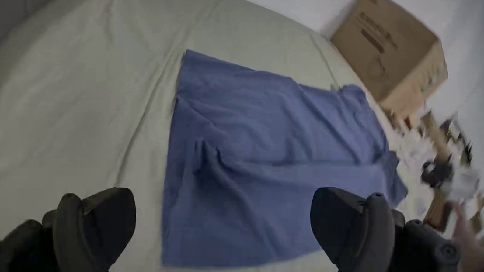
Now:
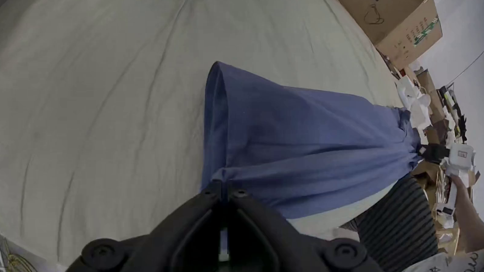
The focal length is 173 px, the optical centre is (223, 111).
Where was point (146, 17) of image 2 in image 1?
[103, 153]
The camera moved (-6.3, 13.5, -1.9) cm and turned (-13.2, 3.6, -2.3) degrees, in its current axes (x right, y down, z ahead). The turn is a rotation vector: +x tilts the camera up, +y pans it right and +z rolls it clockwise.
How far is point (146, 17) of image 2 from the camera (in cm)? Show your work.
Match in image 1: (103, 153)
Lens distortion: too large to triangulate
Depth ≈ 20.0 cm
